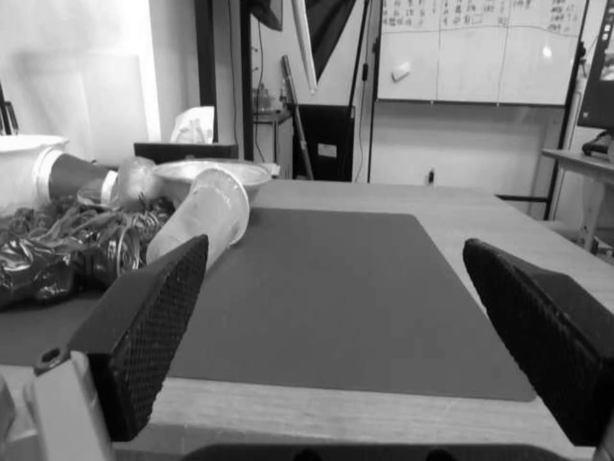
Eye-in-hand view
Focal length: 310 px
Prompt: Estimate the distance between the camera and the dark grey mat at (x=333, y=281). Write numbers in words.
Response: thirty-six centimetres

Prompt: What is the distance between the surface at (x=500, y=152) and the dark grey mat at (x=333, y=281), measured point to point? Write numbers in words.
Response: three hundred eight centimetres

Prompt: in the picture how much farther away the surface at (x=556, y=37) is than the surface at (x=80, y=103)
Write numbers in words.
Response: one hundred forty-four centimetres

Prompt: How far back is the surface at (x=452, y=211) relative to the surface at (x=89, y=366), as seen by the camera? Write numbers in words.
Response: fifty-four centimetres

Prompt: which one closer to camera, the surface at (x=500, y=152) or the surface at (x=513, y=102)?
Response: the surface at (x=513, y=102)

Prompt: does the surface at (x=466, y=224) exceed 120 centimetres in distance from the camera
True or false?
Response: false

